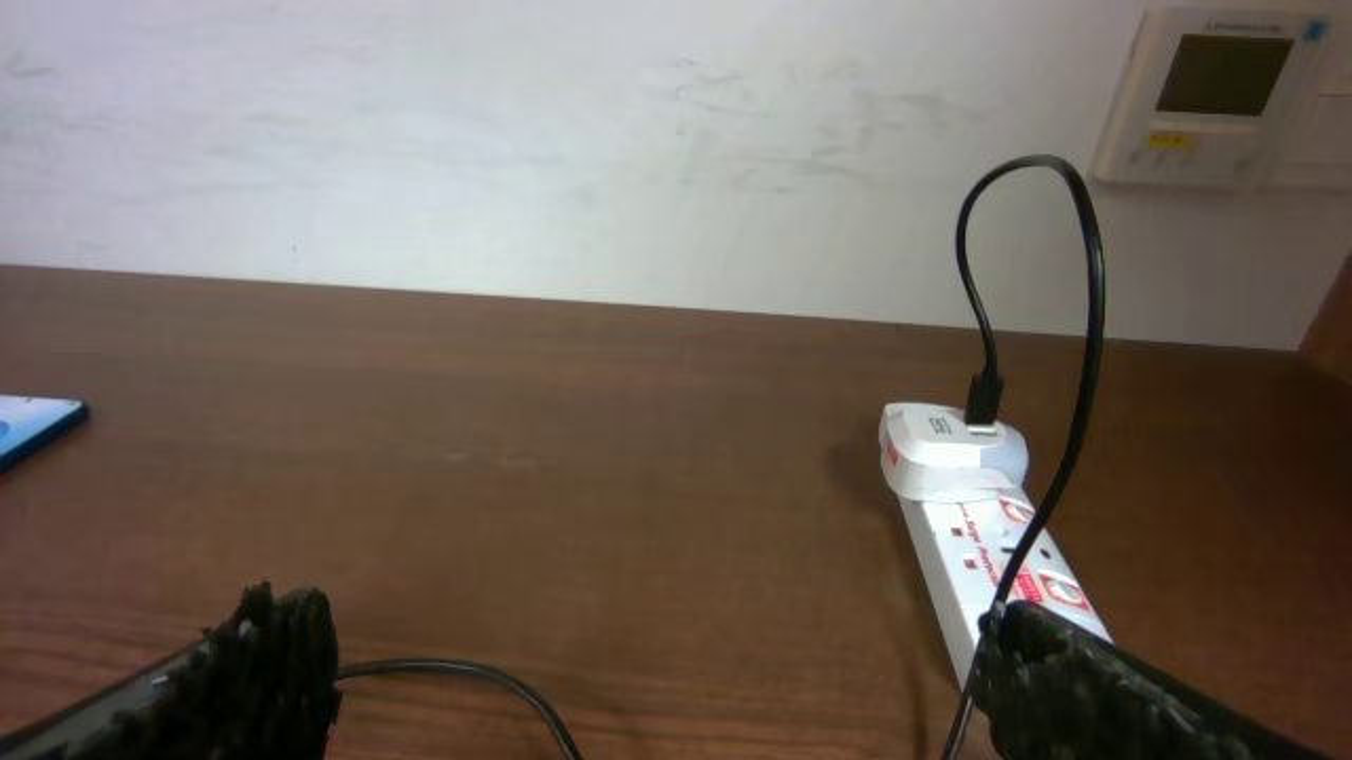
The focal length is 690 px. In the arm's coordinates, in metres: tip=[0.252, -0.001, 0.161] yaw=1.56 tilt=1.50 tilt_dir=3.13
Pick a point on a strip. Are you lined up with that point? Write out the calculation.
Strip: pixel (983, 530)
Going straight down, the gripper lands: below the picture
Error right in the picture ~ 0.160 m
Error up in the picture ~ 0.197 m
Picture right, in the arm's axes = (cos(yaw), sin(yaw)) = (cos(1.56), sin(1.56)) = (0.011, 1.000)
Picture up, in the arm's axes = (-sin(yaw), cos(yaw)) = (-1.000, 0.011)
Move = error right * picture right + error up * picture up = 0.160 * (0.011, 1.000) + 0.197 * (-1.000, 0.011) = (-0.195, 0.162) m
Target = tip + move = (0.252, -0.001) + (-0.195, 0.162) = (0.057, 0.161) m
Length of the move = sqrt((-0.195)**2 + 0.162**2) = 0.254 m
Lined up (within 0.02 m)? 0.254 >= 0.02, so no
